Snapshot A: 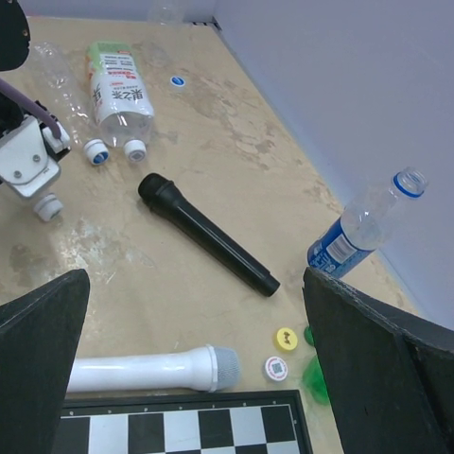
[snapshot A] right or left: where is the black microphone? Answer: left
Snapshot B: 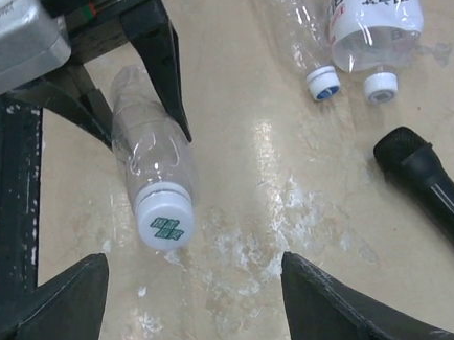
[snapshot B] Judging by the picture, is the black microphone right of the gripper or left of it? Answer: right
